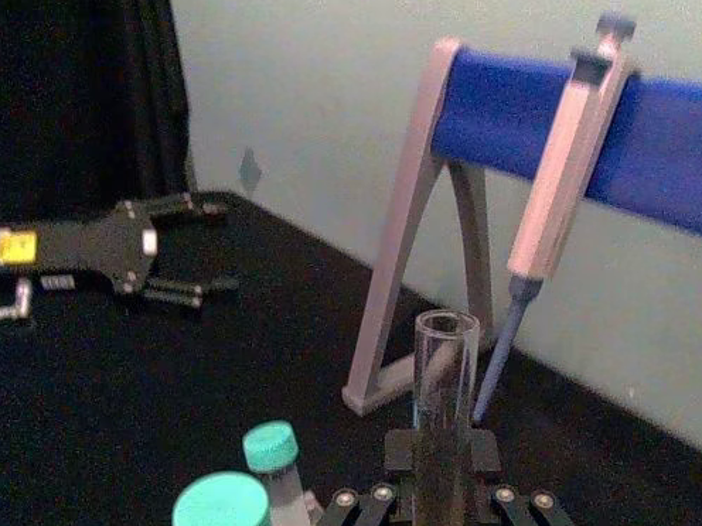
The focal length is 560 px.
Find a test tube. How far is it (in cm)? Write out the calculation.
Position in the image: (435, 390)
Edge pixels: (417, 433), (469, 436)
Apparent span = sqrt((469 - 417)^2 + (436 - 433)^2) = 52 px
True span: about 1.3 cm
Depth = focal length * true span / apparent span = 560 * 1.3 / 52 = 14.0 cm
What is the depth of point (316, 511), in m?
0.257
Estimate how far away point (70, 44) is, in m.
0.819
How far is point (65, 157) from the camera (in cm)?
86.8
